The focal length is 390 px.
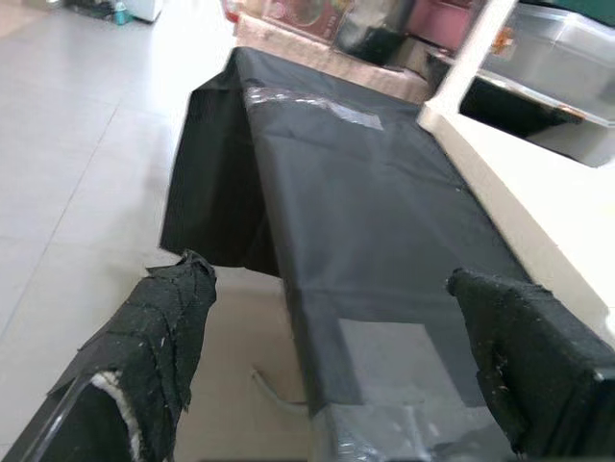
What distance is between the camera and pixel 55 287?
924 millimetres

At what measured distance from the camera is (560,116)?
77.4 centimetres

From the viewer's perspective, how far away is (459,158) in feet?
1.69

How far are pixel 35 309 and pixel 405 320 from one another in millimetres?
939

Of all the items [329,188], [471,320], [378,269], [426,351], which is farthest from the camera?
[329,188]

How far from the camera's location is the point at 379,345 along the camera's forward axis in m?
0.20

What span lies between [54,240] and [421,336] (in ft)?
3.65

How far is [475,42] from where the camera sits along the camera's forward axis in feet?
1.90

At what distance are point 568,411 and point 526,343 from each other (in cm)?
1.3

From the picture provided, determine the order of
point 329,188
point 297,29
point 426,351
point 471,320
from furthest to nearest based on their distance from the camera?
point 297,29, point 329,188, point 426,351, point 471,320

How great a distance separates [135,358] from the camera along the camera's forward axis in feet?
0.20

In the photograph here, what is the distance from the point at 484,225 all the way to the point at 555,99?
602 millimetres

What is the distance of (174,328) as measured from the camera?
7.5 cm

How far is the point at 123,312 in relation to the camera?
7.2 centimetres

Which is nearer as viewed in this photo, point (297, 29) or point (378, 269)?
point (378, 269)

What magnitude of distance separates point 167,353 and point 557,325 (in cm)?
7.0

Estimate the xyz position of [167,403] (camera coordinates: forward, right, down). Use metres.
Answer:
(0.073, -0.027, 0.032)

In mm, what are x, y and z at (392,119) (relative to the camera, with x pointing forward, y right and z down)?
(569, 120, -168)

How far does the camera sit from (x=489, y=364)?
0.08m

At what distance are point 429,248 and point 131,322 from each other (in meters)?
0.26

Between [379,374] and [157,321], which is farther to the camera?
[379,374]

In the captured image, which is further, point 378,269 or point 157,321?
point 378,269

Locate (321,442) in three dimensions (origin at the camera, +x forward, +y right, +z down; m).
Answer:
(0.156, 0.004, 0.084)
